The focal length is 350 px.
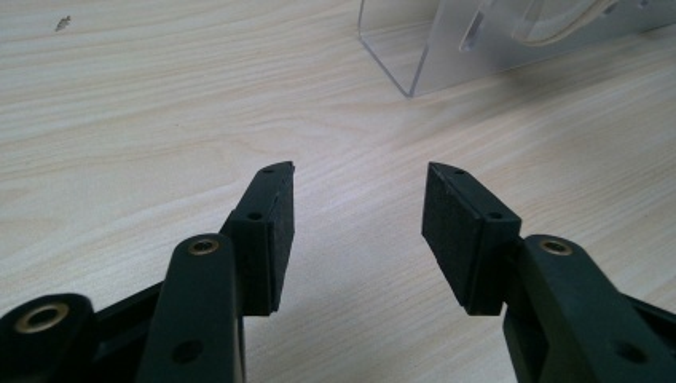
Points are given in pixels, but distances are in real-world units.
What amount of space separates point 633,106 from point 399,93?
6.24 inches

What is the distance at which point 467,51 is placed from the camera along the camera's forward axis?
0.194 metres

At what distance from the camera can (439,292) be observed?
143 millimetres

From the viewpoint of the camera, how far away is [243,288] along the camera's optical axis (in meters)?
0.079

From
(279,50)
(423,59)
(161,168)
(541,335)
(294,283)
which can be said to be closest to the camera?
(541,335)

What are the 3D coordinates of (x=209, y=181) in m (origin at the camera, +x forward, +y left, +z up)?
(0.162, 0.060, 0.005)

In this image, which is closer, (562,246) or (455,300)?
(562,246)

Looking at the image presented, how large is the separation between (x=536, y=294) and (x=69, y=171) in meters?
0.188

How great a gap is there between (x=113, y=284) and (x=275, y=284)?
0.289 feet

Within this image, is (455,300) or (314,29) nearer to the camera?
(455,300)

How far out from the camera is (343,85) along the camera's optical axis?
20.7 centimetres

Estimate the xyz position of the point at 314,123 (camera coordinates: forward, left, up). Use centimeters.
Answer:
(18.9, 1.3, 3.7)

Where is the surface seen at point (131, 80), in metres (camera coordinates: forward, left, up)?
(0.193, 0.116, 0.062)

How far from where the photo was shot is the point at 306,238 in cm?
15.1

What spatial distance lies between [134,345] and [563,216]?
0.186m

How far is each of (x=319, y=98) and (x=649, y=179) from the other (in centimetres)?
19.1

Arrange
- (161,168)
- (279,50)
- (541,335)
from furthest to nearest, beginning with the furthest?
(279,50), (161,168), (541,335)

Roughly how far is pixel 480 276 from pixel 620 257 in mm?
129

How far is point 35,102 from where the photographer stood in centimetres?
17.7

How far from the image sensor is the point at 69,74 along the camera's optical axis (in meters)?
0.191

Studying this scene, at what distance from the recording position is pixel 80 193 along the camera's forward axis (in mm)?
152

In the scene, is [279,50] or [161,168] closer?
[161,168]

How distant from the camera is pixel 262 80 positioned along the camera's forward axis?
0.203 metres
